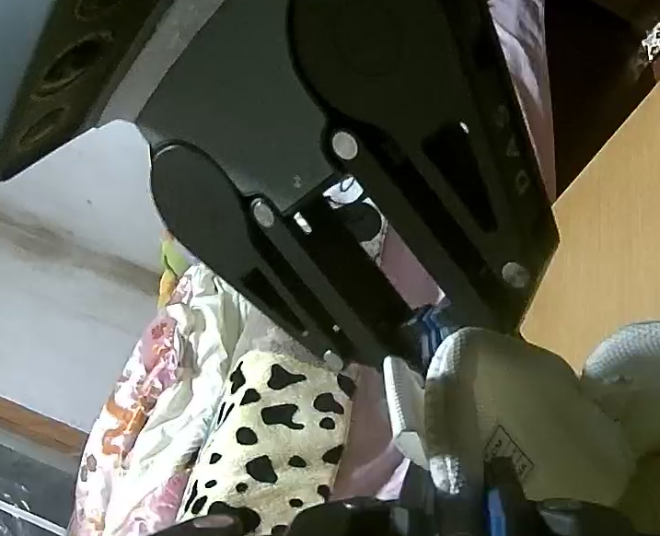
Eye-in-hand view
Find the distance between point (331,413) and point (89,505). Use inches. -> Approx. 50.2 inches.
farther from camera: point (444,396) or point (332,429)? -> Point (332,429).
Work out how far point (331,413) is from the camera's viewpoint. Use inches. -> Approx. 25.5 inches.
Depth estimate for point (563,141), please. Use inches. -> Approx. 37.7 inches.
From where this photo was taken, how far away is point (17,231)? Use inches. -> Approx. 113.4 inches.
